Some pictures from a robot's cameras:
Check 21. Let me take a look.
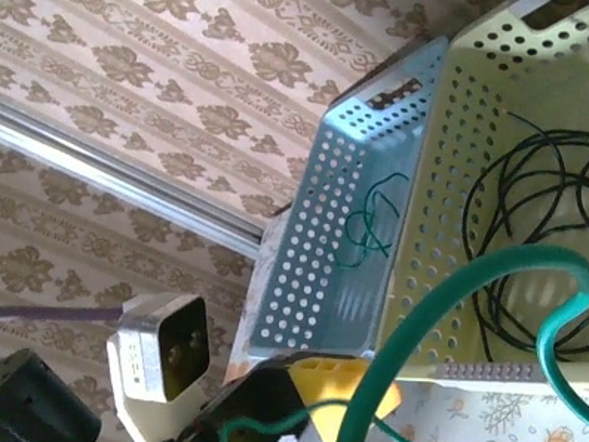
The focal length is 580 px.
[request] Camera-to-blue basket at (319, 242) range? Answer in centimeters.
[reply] 63.5
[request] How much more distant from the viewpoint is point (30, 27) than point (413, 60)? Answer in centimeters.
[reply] 14.6
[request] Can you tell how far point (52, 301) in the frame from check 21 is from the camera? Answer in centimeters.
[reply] 80.3
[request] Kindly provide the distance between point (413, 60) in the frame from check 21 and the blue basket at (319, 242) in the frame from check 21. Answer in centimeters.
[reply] 21.4
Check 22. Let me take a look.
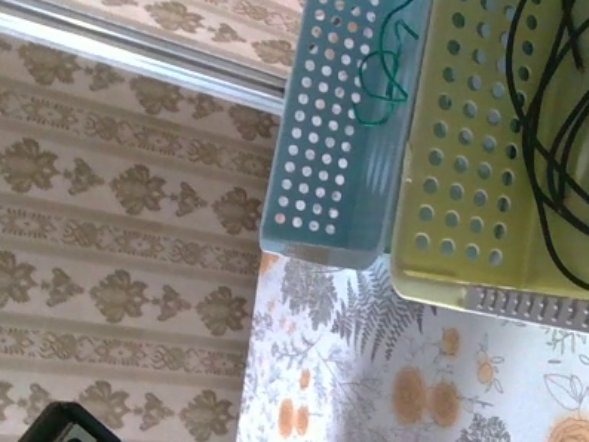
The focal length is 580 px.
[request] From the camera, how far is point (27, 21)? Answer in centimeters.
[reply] 72.3
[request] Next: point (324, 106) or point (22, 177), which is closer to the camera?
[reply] point (324, 106)
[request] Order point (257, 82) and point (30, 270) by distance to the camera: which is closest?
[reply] point (30, 270)
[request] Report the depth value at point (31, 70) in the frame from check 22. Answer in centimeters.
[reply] 74.8
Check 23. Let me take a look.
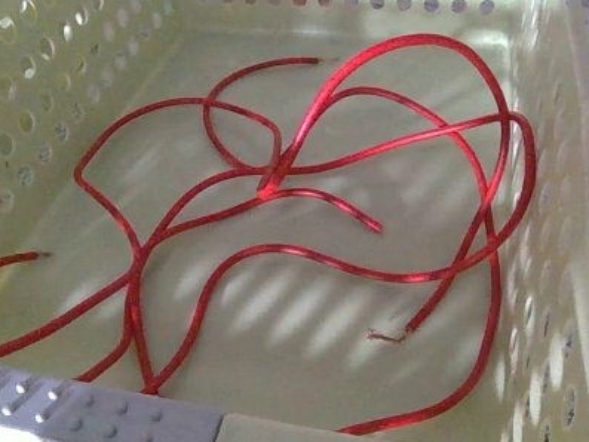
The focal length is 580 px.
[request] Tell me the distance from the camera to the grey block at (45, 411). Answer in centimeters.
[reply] 10.1
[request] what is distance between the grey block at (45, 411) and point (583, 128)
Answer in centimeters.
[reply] 13.2
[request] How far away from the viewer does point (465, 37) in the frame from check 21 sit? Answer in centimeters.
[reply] 47.5
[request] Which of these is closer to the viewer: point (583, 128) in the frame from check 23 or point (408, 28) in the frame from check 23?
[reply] point (583, 128) in the frame from check 23
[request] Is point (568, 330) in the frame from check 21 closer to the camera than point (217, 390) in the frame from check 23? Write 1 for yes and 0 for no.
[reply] 0
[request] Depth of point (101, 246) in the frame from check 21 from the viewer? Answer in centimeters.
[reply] 86.2
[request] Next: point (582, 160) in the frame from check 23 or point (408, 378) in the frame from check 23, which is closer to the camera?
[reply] point (582, 160) in the frame from check 23
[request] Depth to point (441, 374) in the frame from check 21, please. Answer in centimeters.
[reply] 32.8
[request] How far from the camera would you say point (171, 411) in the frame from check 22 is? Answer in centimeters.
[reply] 75.3
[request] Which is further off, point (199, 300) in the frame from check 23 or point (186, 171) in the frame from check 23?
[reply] point (186, 171) in the frame from check 23
